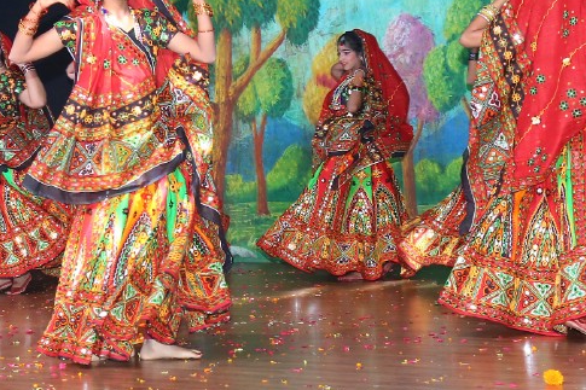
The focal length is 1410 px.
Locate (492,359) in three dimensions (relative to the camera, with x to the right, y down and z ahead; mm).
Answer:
(643, 532, 4717)

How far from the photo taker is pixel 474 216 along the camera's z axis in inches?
221

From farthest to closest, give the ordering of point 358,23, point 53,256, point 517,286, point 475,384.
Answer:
point 358,23
point 53,256
point 517,286
point 475,384

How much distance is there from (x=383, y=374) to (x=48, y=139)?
1.38 m

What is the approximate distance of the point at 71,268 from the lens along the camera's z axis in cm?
469

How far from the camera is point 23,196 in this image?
7.03 metres

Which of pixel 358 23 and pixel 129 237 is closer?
pixel 129 237

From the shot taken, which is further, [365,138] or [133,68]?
[365,138]

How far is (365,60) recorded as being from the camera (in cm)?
734

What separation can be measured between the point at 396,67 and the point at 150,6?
367 centimetres

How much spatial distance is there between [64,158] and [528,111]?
1625 mm

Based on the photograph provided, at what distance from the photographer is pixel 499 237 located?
17.2 feet

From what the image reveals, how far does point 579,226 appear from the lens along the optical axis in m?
5.04

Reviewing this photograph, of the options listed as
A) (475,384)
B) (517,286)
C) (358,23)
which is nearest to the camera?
(475,384)

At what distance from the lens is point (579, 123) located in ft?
16.3

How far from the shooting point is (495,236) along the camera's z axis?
5.25 meters

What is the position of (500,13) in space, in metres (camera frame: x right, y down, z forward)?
(0.74, -0.65, 5.15)

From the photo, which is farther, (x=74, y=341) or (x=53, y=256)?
(x=53, y=256)

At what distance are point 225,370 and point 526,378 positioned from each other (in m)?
0.95

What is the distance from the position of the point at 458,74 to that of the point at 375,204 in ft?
3.97

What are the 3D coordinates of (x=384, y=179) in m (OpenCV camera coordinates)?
(0.47, -0.08, 7.39)

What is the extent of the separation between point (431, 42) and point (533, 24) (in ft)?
10.2

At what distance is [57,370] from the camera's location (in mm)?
4672
